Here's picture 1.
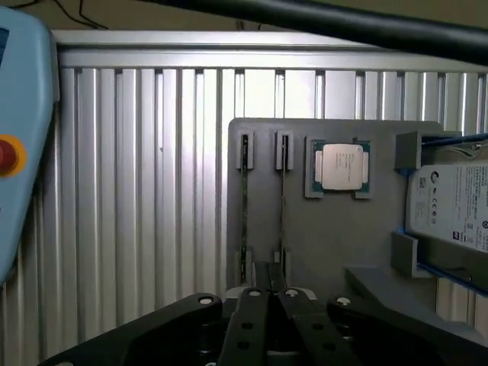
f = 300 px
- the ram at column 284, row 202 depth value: 29.0 centimetres.
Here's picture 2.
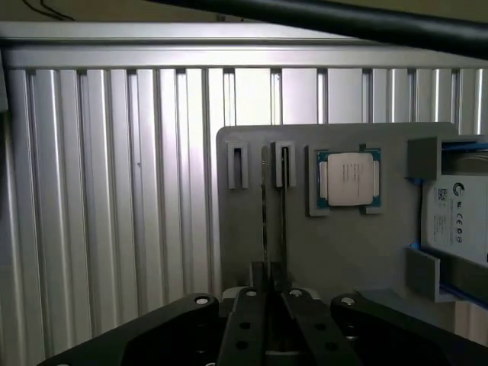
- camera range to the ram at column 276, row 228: 25.2 centimetres.
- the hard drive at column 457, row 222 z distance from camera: 21.4 centimetres.
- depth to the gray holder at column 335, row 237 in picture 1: 29.2 centimetres.
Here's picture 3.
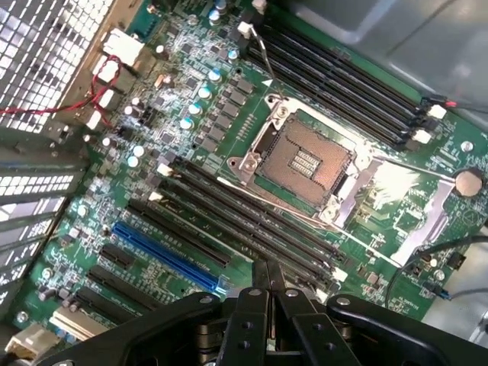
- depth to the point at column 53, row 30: 16.1 centimetres.
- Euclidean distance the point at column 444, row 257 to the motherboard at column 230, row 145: 18.7 centimetres.
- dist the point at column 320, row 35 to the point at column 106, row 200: 20.9 centimetres.
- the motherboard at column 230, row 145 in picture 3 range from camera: 23.0 centimetres.
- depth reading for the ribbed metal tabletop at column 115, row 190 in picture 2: 25.0 centimetres.
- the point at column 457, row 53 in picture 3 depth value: 17.1 centimetres.
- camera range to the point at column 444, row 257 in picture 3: 22.9 centimetres.
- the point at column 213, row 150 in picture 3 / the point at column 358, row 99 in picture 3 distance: 11.6 centimetres.
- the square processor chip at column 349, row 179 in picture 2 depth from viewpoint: 24.0 centimetres.
